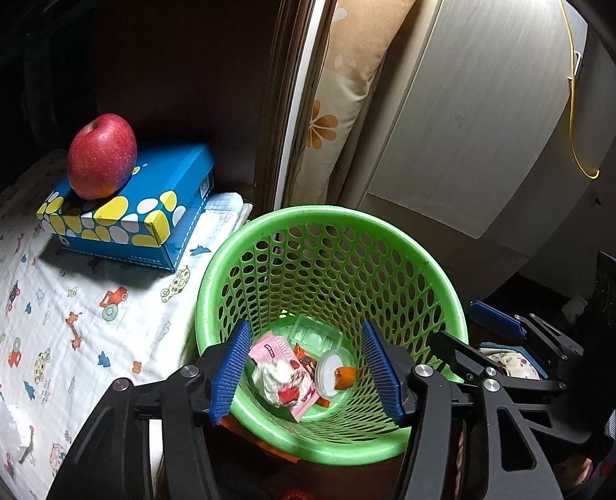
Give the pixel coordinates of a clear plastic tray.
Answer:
(310,334)

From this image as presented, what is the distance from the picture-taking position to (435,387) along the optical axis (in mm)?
64

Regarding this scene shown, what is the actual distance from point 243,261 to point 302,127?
466mm

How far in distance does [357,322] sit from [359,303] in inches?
1.54

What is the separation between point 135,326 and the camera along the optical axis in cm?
19.7

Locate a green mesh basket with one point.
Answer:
(224, 270)

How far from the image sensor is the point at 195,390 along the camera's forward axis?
0.066 meters

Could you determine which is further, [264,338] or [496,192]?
[496,192]

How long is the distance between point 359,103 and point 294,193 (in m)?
0.343

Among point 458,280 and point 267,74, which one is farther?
point 458,280

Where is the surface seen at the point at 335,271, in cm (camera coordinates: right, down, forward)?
(4.0, 3.2, 35.9)

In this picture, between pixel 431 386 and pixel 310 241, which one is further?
pixel 310 241

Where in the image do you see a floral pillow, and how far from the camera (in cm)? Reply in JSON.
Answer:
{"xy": [344, 90], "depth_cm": 46.9}

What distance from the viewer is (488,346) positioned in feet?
1.828

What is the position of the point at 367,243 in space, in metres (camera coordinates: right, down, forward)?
(0.079, -0.009, 0.320)

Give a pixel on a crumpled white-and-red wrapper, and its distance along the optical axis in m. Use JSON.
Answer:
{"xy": [278, 379], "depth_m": 0.299}

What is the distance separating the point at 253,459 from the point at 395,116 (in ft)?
2.570

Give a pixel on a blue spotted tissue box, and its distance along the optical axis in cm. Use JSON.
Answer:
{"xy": [144, 214], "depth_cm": 18.5}

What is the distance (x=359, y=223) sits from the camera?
30.1cm

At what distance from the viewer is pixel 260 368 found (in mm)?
297

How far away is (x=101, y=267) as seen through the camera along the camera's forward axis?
23.0 centimetres

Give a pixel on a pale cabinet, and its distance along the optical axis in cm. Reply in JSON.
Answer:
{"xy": [484, 110], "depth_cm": 34.8}

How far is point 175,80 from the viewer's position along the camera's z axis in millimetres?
221
